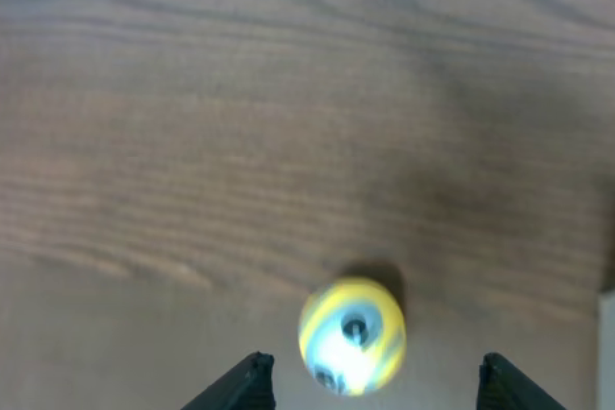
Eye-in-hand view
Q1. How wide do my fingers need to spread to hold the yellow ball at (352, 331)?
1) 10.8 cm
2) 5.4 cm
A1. 2)

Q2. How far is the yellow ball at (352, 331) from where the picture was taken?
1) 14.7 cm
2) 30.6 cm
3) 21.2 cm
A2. 3)

